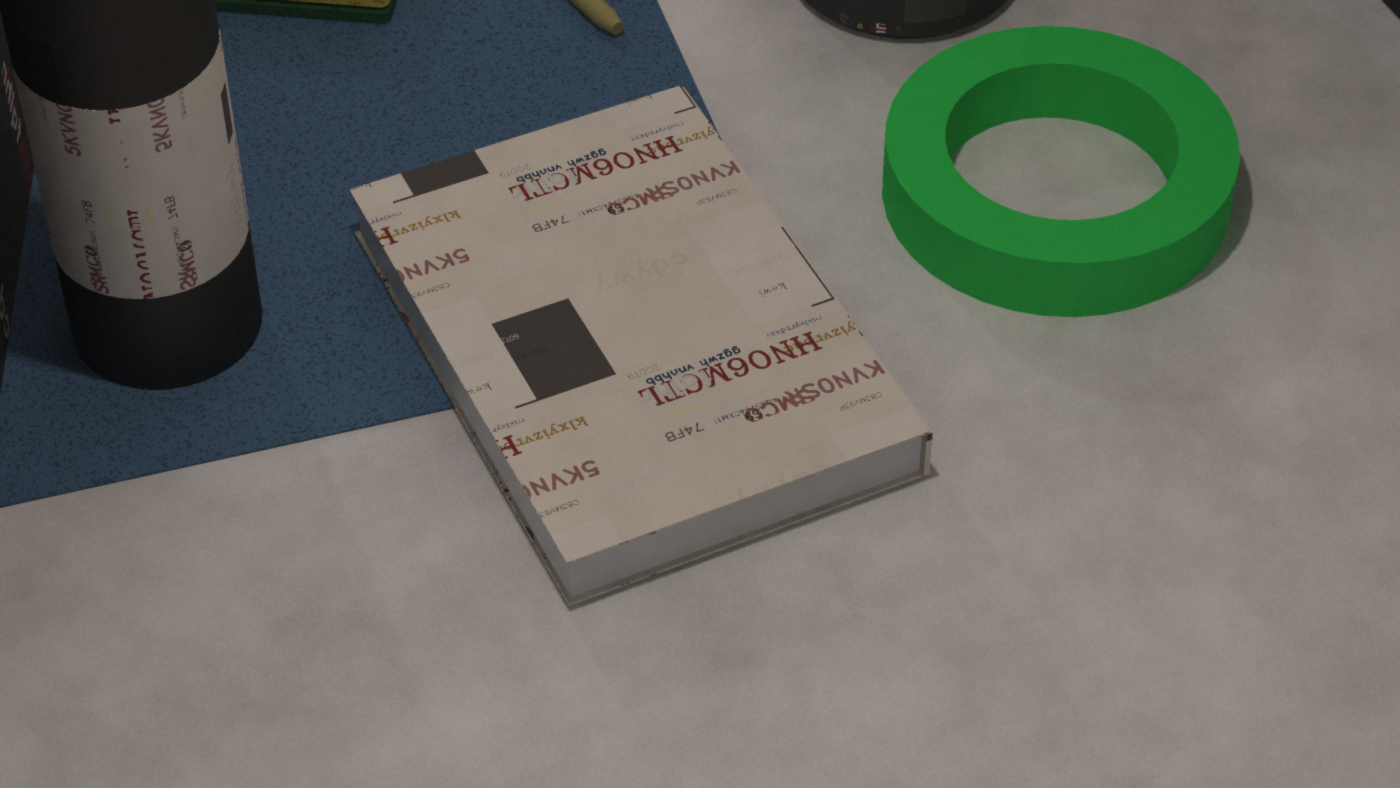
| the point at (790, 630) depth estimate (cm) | 86.1 |
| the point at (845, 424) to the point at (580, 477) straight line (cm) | 8.1 |
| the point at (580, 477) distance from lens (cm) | 87.4 |
